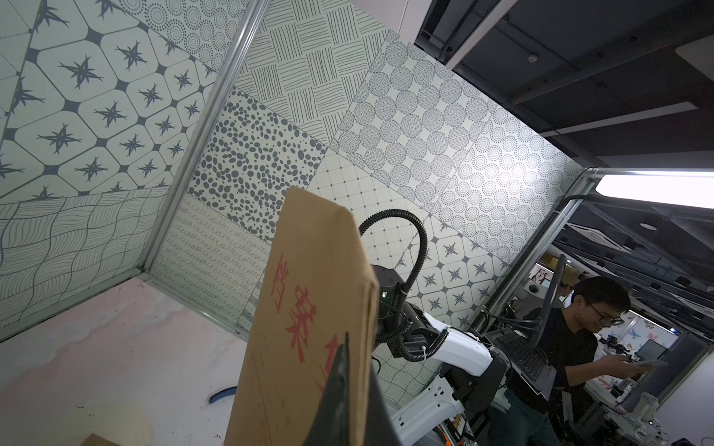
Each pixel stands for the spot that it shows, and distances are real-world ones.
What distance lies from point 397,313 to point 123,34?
634 mm

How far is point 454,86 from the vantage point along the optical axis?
68.5 centimetres

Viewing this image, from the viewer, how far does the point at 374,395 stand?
70 millimetres

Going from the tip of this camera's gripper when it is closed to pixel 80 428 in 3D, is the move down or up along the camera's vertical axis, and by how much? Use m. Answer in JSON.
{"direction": "down", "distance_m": 0.286}

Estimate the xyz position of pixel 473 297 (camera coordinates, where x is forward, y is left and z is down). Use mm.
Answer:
(809, -393, 242)

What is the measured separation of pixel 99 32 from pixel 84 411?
0.607 m

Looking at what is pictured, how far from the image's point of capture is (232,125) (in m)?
0.741

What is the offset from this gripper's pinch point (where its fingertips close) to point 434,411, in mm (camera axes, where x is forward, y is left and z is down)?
(423, -171, 327)

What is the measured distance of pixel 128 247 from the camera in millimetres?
714

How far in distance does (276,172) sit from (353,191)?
0.237 m

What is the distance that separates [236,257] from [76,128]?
0.471 m

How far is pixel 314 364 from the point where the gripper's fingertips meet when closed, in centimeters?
1.7

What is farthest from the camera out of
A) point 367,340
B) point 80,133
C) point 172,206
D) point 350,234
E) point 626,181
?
point 172,206

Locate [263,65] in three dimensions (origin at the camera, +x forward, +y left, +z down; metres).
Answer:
(0.710, 0.251, -0.403)

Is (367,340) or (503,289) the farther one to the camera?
(503,289)

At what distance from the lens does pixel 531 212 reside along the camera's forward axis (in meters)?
0.754

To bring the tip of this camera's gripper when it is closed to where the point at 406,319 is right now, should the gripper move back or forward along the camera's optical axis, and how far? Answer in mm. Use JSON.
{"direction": "forward", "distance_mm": 307}

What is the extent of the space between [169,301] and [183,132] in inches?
17.98

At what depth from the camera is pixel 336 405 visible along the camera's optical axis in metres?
0.067

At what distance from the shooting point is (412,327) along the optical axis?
40.8 centimetres

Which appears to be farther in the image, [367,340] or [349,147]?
[349,147]

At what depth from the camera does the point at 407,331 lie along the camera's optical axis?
0.400 m

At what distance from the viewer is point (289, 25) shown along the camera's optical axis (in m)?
0.690

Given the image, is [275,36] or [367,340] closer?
[367,340]

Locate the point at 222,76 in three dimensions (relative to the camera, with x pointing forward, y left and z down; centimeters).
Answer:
(69.7, 35.9, -36.5)

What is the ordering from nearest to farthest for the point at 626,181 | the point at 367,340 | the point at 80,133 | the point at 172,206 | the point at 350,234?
1. the point at 367,340
2. the point at 350,234
3. the point at 80,133
4. the point at 626,181
5. the point at 172,206

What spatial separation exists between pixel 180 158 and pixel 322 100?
440mm
